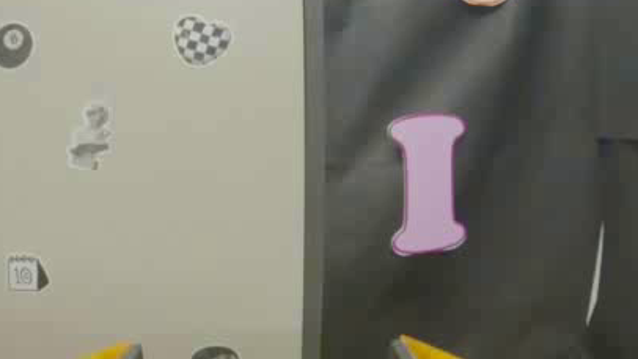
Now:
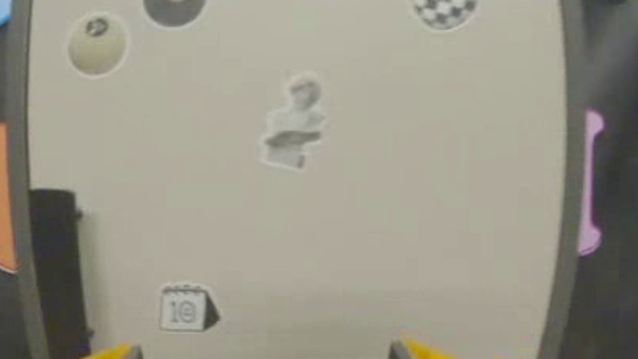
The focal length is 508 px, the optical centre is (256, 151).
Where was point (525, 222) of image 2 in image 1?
[273, 215]
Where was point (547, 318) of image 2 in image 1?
[306, 295]
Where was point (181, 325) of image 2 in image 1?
[22, 286]
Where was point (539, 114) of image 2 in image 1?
[281, 128]
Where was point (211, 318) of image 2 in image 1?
[42, 281]
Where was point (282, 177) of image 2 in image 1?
[83, 177]
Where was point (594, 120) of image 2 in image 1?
[453, 125]
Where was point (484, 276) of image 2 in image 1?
[242, 257]
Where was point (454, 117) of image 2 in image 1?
[207, 132]
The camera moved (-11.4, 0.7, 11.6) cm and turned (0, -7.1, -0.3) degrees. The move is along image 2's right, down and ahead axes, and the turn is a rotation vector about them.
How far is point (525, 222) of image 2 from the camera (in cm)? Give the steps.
Same point in image 1: (273, 215)
Lens distortion: too large to triangulate
Estimated depth ≈ 30.2 cm
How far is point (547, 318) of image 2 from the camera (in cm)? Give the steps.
Same point in image 1: (306, 295)
Lens distortion: too large to triangulate
Estimated depth ≈ 30.3 cm
